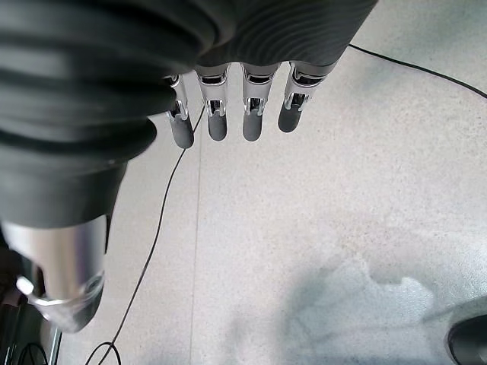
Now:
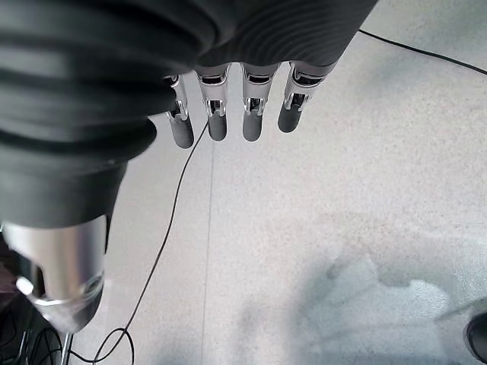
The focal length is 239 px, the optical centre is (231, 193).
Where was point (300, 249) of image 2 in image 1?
[286, 258]
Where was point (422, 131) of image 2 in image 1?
[401, 141]
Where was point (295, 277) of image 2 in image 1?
[282, 286]
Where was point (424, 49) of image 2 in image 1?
[402, 59]
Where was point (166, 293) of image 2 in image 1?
[153, 305]
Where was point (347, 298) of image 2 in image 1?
[332, 307]
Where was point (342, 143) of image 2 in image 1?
[325, 152]
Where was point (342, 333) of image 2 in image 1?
[328, 342]
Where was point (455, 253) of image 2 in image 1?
[435, 261]
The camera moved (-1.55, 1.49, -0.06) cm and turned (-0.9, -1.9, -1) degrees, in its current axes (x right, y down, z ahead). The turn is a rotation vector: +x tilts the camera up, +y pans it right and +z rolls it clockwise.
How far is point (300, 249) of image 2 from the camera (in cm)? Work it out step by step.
In image 1: (286, 258)
Lens distortion: small
Corrected for the turn = (286, 258) rotated by (0.9, 1.9, 1) degrees = (293, 256)
Shift in x = 293 - 300 = -7 px, too small to triangulate
Depth ≈ 54.7 cm
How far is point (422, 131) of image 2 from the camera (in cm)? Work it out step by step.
In image 1: (401, 141)
Lens distortion: small
Corrected for the turn = (401, 141) rotated by (0.9, 1.9, 1) degrees = (415, 139)
Shift in y = 139 - 131 = 8 px, too small to triangulate
Depth ≈ 48.4 cm
